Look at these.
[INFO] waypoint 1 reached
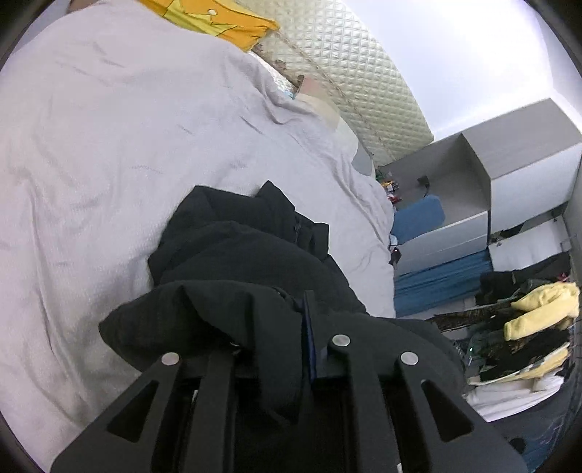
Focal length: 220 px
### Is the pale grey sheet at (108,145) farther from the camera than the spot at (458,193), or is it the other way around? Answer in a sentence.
The more distant is the spot at (458,193).

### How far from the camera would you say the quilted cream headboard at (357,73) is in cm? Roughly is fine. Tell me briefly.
Around 83cm.

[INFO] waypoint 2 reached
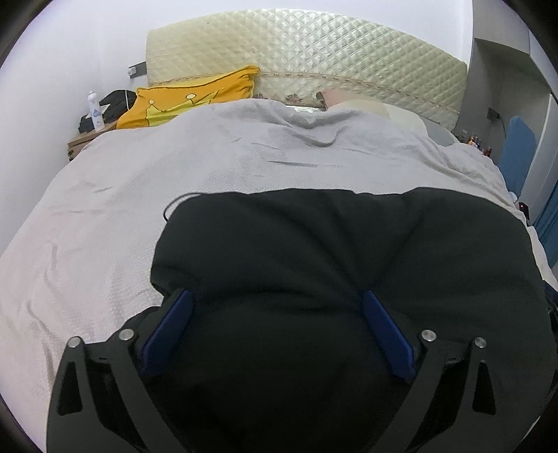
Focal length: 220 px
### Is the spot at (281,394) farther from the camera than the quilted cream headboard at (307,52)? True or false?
false

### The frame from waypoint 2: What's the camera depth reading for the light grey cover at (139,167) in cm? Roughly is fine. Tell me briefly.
Close to 36cm.

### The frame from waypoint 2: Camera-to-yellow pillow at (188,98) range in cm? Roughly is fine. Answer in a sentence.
The depth is 67cm.

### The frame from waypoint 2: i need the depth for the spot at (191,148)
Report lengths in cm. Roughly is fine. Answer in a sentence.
Its depth is about 39cm.

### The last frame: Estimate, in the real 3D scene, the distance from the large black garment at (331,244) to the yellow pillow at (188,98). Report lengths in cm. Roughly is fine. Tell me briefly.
Looks like 84cm.

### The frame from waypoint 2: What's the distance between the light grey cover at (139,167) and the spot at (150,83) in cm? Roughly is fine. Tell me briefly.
Straight line: 77cm.

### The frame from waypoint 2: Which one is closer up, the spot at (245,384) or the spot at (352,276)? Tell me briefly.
Going with the spot at (245,384).

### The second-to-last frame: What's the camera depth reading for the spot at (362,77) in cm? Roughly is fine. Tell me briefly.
Depth: 85cm.

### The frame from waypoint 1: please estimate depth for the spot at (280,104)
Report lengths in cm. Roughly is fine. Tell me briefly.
About 60cm.

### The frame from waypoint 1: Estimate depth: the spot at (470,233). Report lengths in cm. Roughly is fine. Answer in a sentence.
It's about 122cm away.

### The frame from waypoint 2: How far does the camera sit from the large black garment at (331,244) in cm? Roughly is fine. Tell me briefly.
12cm.

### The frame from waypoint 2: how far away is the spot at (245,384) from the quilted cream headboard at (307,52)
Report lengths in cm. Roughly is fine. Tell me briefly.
Approximately 102cm.

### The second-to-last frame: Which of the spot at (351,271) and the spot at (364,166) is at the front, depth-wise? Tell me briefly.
The spot at (351,271).

